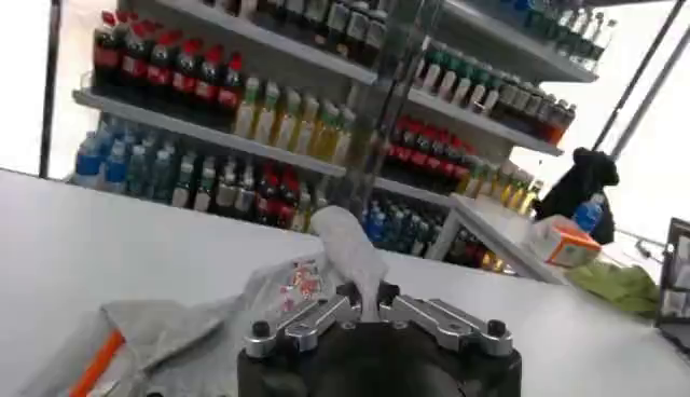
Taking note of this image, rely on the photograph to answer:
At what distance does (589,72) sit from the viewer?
1.56m

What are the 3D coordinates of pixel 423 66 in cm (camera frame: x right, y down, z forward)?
(29.3, -52.0, 135.0)

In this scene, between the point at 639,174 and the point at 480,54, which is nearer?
the point at 480,54

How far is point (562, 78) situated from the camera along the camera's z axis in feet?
5.44

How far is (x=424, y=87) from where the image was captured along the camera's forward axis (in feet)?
4.51

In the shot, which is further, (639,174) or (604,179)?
(639,174)

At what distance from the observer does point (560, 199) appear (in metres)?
1.39

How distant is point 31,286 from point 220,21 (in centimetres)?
101.7

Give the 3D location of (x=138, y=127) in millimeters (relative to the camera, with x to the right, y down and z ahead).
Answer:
(-777, -282, 1324)

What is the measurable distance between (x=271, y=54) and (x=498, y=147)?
1274mm

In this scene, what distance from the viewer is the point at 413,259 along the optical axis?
25.65 inches

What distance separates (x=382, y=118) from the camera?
1.21 m

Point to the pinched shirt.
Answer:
(347,250)

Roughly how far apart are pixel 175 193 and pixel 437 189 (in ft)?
3.38

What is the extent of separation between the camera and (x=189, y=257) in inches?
16.60

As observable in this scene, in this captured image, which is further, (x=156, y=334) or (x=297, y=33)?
(x=297, y=33)

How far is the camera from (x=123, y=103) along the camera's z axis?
1085 millimetres

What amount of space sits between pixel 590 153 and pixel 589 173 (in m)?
0.11
